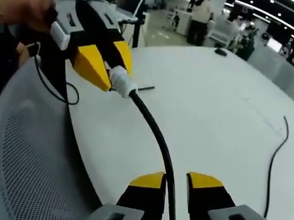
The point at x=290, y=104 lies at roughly 0.556 m from the camera.
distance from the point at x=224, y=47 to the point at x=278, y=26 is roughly 1.635 m
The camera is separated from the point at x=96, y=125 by 0.312 m.
